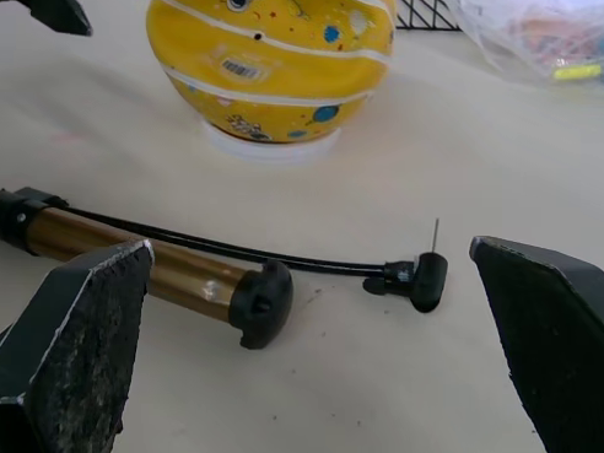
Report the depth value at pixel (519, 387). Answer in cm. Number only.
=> 9.0
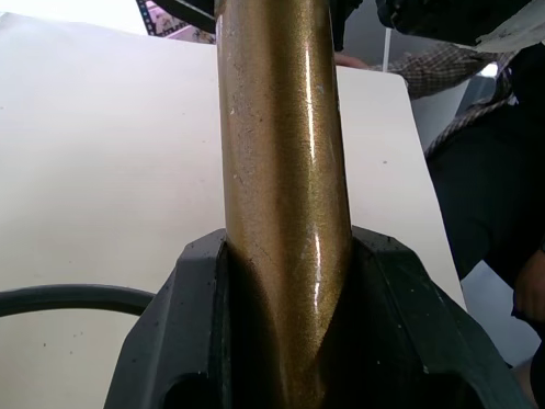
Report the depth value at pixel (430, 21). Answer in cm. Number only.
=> 12.9
